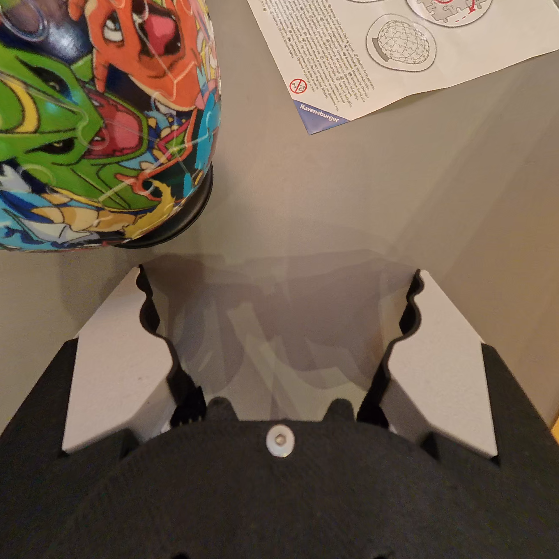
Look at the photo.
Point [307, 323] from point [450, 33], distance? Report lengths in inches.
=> 9.0 inches.
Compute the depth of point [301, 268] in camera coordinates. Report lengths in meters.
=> 0.140 meters.
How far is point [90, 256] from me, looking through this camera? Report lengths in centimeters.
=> 14.1 centimeters.
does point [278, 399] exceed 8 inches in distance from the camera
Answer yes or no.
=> No.
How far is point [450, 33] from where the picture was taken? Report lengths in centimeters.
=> 16.7 centimeters.
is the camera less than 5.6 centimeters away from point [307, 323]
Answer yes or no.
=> No.
